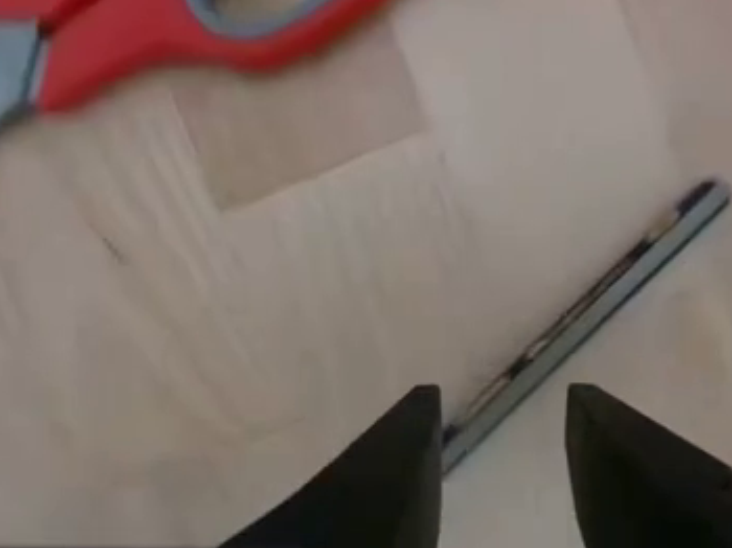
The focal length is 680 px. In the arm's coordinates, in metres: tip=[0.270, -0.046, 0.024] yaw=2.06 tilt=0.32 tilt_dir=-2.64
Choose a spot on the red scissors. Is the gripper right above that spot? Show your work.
Red scissors: at (101, 11)
Where the gripper would land: (485, 376)
Gap right in the image ≈ -0.075 m
Gap up in the image ≈ 0.073 m
Image right, in the arm's axes = (cos(yaw), sin(yaw)) = (cos(2.06), sin(2.06)) = (-0.470, 0.883)
Image up, in the arm's axes = (-sin(yaw), cos(yaw)) = (-0.883, -0.470)
Move = gap right * image right + gap up * image up = -0.075 * (-0.470, 0.883) + 0.073 * (-0.883, -0.470) = (-0.029, -0.101) m
Goal = tip + move = (0.270, -0.046) + (-0.029, -0.101) = (0.241, -0.147) m
Length of the move = sqrt((-0.029)^2 + (-0.101)^2) = 0.105 m
Lined up (within 0.02 m)? 0.105 >= 0.02, so no
